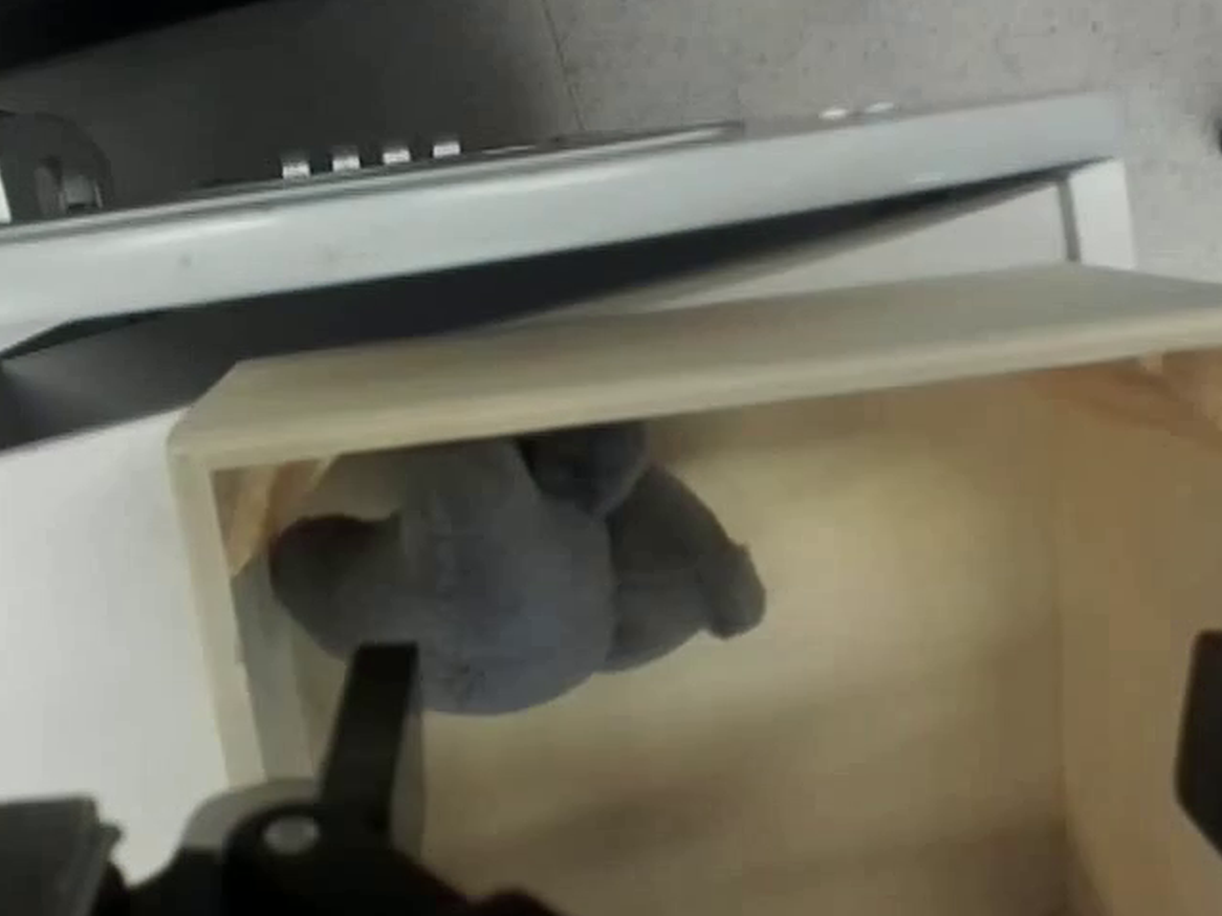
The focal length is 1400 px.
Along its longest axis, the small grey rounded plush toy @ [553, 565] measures 5.6cm.
